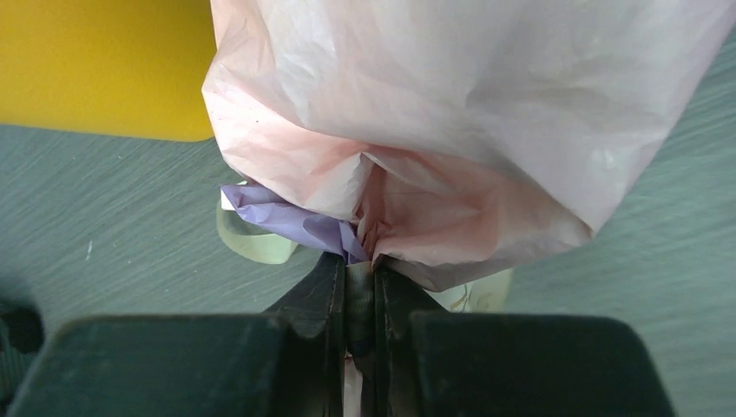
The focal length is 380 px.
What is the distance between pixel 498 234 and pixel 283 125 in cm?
7.1

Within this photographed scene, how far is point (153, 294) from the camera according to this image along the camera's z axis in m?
0.358

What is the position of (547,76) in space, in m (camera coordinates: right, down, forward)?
(0.038, -0.029, 0.081)

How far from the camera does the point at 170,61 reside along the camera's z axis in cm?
21.2

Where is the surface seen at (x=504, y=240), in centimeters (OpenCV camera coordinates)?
(3.6, 0.8, 9.9)

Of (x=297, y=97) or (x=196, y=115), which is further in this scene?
(x=196, y=115)

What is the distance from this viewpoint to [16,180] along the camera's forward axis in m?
0.425

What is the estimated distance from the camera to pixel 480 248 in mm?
103

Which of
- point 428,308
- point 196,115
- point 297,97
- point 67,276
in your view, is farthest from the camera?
point 67,276

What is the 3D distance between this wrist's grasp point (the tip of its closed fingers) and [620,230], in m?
0.150

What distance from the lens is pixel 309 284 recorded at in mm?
99

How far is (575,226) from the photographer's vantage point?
92mm

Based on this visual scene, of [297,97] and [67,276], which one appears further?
[67,276]

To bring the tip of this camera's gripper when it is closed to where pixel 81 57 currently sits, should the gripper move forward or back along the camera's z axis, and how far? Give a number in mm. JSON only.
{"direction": "forward", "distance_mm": 26}

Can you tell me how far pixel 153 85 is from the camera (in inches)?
8.34

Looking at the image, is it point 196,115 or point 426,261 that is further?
point 196,115

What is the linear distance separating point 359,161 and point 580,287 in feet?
0.573

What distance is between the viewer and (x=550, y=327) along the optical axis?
3.4 centimetres

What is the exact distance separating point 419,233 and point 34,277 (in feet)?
1.718

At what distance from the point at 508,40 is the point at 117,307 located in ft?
1.444

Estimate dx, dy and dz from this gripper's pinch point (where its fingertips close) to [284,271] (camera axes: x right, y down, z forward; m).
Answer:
(-0.064, 0.032, 0.145)

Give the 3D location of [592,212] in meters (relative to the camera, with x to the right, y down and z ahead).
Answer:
(0.053, 0.001, 0.088)

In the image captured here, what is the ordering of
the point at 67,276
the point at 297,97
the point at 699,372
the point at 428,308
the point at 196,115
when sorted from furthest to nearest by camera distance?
the point at 67,276, the point at 196,115, the point at 699,372, the point at 297,97, the point at 428,308

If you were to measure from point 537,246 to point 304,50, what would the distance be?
0.079 m

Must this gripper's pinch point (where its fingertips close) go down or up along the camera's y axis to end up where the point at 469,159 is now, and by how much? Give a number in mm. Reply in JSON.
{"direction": "up", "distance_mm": 30}

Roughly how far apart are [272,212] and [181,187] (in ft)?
0.807

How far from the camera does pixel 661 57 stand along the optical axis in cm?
7.5
